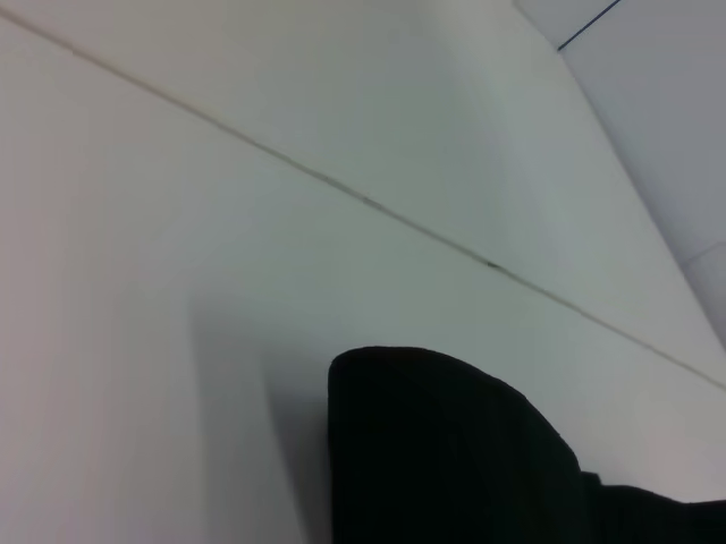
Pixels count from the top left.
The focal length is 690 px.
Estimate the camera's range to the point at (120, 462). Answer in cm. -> 17.1 cm
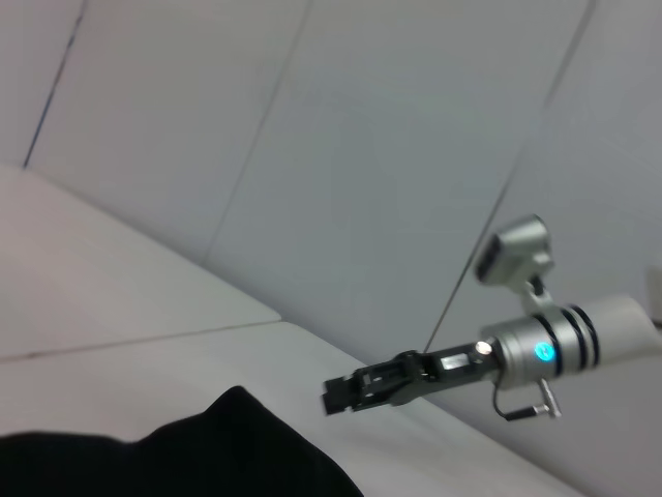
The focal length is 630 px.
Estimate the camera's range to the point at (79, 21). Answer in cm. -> 97.9 cm
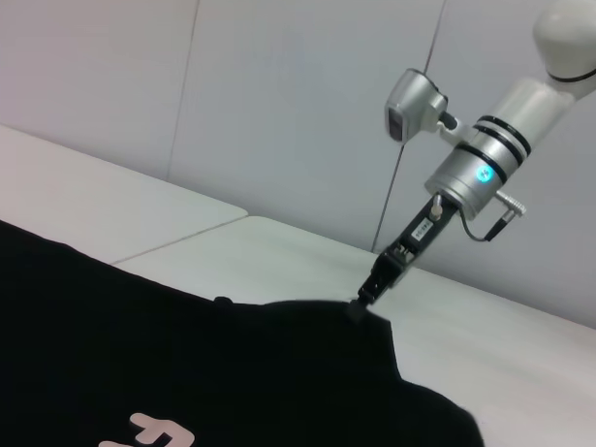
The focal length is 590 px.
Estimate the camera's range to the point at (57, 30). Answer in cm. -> 93.8 cm
